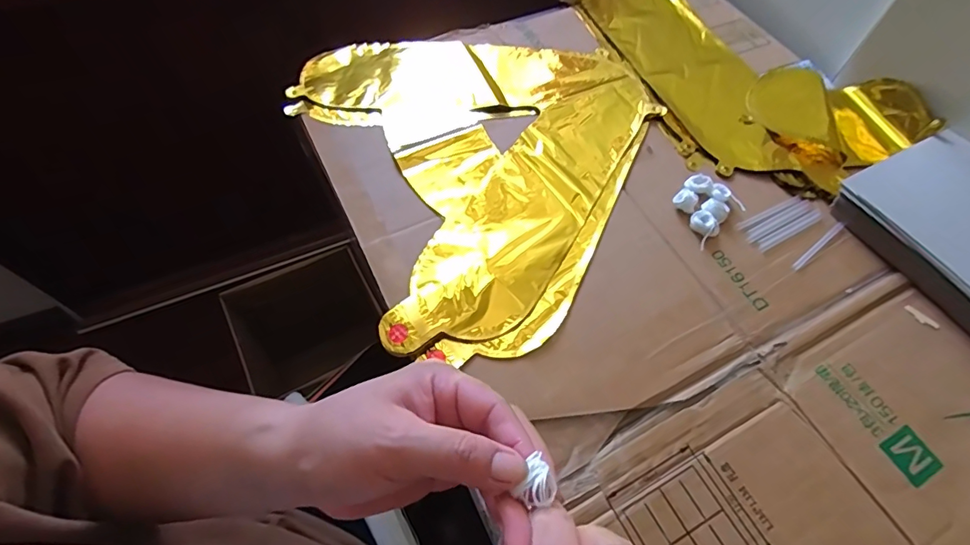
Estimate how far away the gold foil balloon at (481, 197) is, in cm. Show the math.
Endpoints: (283, 111), (666, 111)
Physical size: about 38.2 cm
Size in the image = 666 - 283 = 383 px
Focal length: about 490 px
Depth = focal length * physical size / size in the image = 490 * 38.2 / 383 = 48.9 cm
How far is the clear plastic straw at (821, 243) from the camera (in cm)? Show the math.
Endpoints: (793, 270), (842, 223)
Physical size: about 6.2 cm
Size in the image = sqrt((842 - 793)^2 + (270 - 223)^2) = 68 px
Depth = focal length * physical size / size in the image = 490 * 6.2 / 68 = 44.7 cm
